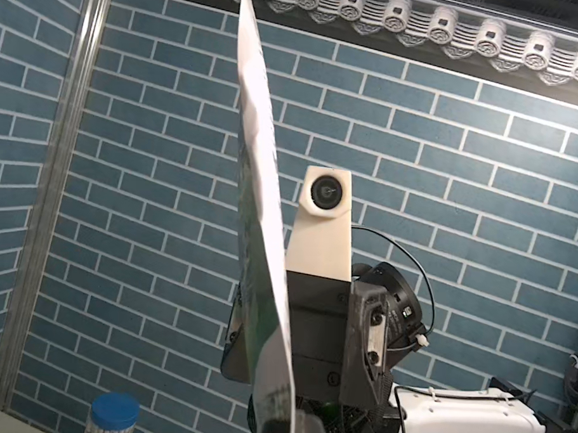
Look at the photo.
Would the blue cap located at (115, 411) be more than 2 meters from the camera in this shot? No
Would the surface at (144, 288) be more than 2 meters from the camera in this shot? No
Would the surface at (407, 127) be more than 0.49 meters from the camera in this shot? Yes
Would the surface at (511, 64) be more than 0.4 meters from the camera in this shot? Yes
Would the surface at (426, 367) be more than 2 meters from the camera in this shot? No
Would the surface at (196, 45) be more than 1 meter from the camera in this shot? No
